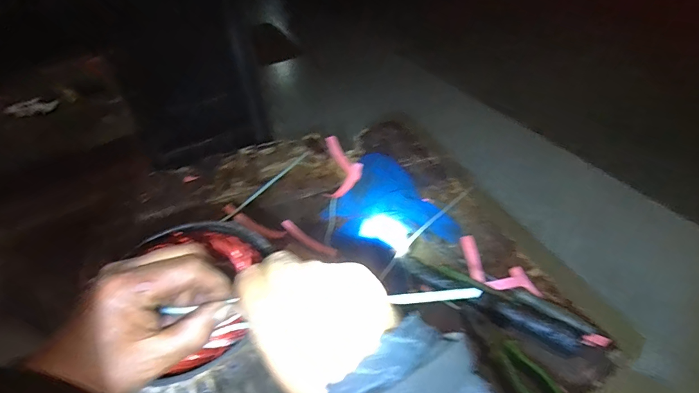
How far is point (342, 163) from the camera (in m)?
0.780
